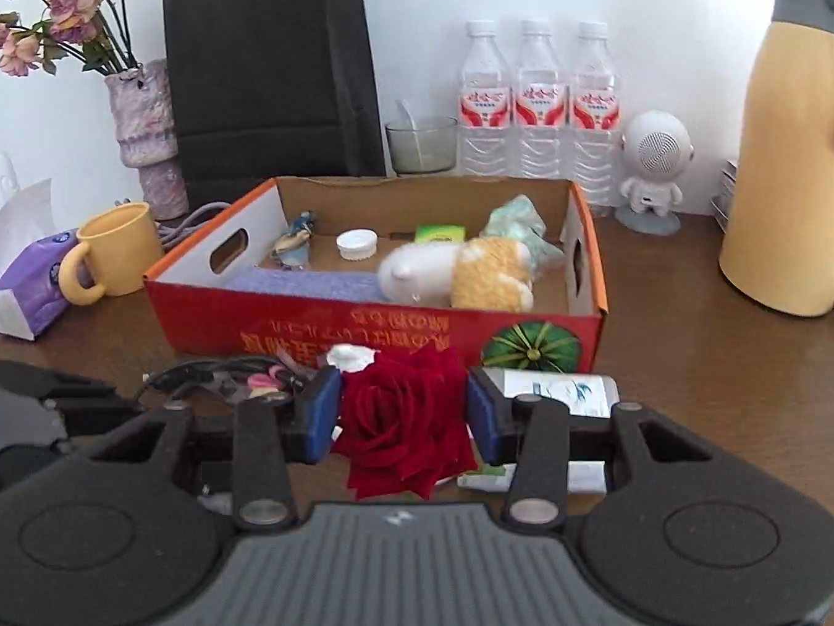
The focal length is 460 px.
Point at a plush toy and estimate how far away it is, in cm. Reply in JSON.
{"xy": [484, 272], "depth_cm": 31.7}
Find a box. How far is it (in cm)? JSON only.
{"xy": [206, 317], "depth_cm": 31.5}
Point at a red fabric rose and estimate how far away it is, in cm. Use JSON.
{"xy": [404, 434], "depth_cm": 12.0}
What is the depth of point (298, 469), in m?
0.25
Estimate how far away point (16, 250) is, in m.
0.38
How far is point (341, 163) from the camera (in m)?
0.50
